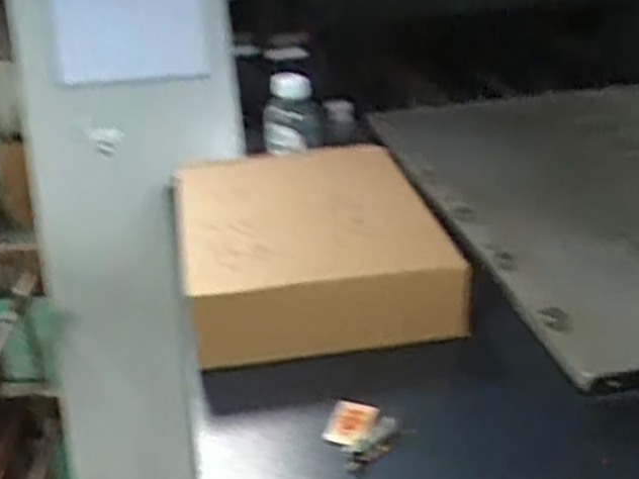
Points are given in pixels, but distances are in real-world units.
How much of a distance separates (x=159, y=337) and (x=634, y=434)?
660 mm

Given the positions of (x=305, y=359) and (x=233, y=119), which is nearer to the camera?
(x=305, y=359)

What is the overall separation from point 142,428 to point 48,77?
1.721 ft

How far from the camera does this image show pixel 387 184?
0.914m

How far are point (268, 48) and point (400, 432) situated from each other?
3.312 feet

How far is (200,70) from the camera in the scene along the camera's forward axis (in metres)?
1.258

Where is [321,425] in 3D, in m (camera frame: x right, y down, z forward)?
(0.001, 0.158, 0.672)

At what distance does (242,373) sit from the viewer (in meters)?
0.739

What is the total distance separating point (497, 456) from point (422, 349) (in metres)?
0.142

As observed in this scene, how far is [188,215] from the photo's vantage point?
2.882 feet

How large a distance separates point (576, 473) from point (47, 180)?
941mm

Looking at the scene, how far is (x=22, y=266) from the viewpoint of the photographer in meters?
1.111

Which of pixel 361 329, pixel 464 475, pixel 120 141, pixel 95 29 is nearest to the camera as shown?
pixel 464 475

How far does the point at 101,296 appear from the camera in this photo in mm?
1117

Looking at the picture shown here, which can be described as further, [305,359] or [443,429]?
[305,359]

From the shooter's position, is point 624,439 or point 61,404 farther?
point 61,404

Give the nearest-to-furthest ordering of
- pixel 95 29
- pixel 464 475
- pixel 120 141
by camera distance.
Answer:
pixel 464 475 → pixel 120 141 → pixel 95 29

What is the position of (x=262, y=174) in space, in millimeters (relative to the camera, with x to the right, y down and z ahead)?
(-67, -76, 926)

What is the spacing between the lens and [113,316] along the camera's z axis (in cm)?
112.9

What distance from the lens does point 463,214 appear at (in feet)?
3.310

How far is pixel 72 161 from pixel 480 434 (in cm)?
79.8

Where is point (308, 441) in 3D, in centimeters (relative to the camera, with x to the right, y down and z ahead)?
(-0.9, 16.7, 65.7)

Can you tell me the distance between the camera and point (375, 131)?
1.321 metres
